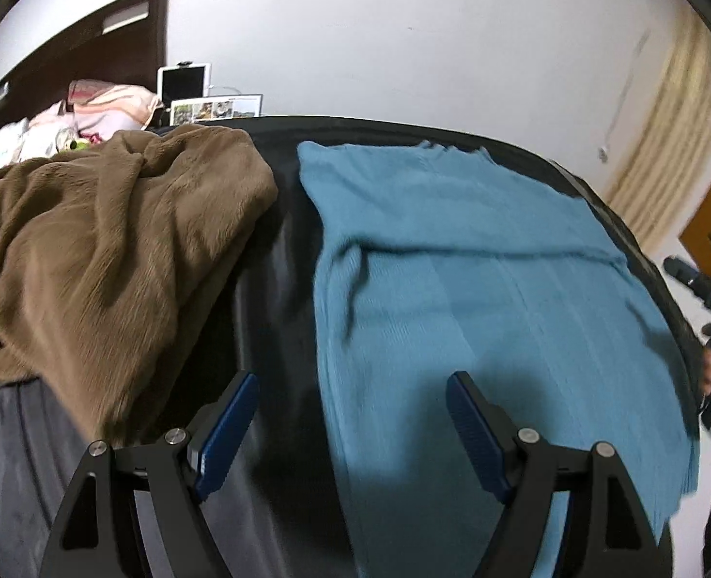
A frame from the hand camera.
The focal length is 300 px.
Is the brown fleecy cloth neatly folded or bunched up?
It is bunched up in a loose heap.
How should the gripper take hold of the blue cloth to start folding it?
Pinch an edge or corner gently
What is the depth value of the black sheet at [280, 276]? Roughly is fine.
205 mm
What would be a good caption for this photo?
A robot gripper reaches over a bed where a blue cloth and a brown fleecy cloth lie on a black cover.
What is the distance between the camera and the tablet at [183, 82]? Roughly is fine.
654 mm
Please estimate how far the brown fleece garment at [101, 247] lies from the tablet at [183, 82]. Roughly is fine.
931 mm
What's nearer the camera in this picture, point [179, 111] or the brown fleece garment at [101, 247]?
the brown fleece garment at [101, 247]
